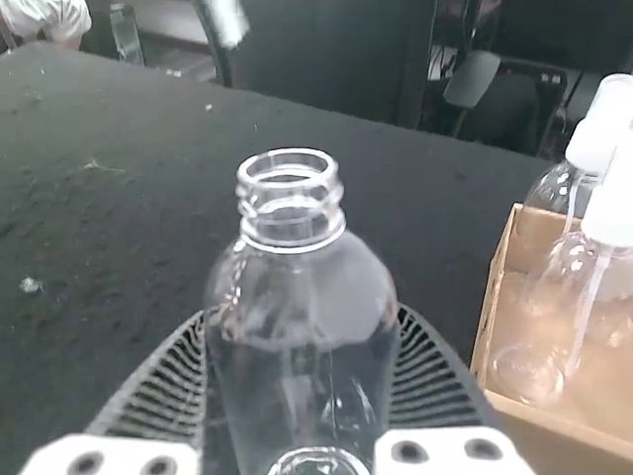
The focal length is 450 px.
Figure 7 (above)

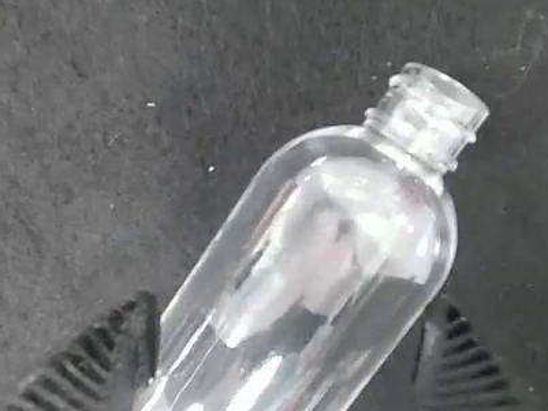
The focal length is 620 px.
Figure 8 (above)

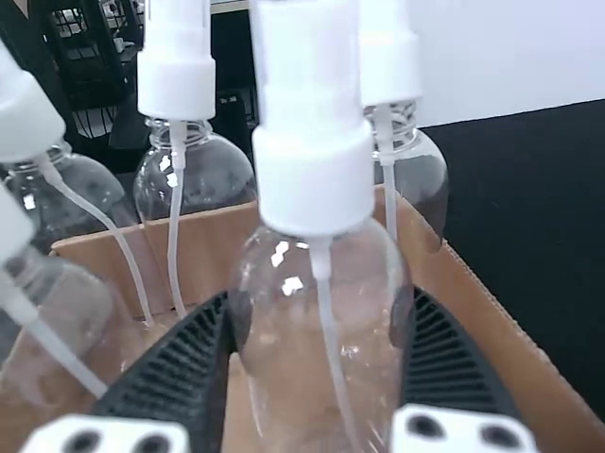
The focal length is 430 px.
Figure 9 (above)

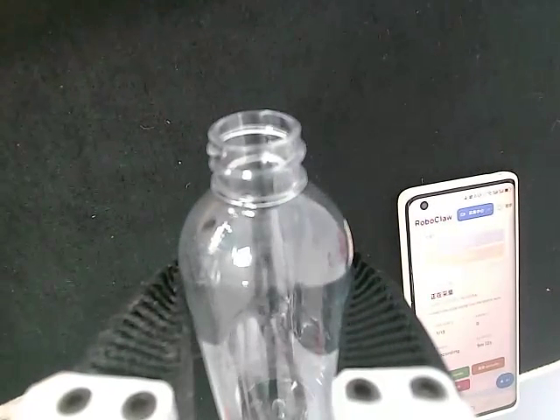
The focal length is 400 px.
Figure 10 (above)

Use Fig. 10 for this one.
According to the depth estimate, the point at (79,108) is 0.189 m from the camera.
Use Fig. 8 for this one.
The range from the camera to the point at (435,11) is 0.137 m.
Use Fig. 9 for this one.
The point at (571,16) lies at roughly 0.516 m from the camera.
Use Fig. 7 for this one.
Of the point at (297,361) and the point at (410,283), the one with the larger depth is the point at (410,283).
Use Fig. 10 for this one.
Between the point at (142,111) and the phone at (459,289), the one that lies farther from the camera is the phone at (459,289).
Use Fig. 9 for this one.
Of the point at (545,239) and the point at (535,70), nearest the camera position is the point at (545,239).
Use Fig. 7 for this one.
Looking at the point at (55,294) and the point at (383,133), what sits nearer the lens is the point at (55,294).
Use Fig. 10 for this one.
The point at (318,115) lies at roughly 0.209 m from the camera.
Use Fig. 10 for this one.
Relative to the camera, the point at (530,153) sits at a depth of 0.234 m.
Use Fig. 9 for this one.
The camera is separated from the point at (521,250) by 0.216 m.
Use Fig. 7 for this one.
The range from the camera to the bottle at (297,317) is 0.099 m.
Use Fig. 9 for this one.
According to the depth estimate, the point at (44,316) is 0.095 m from the camera.
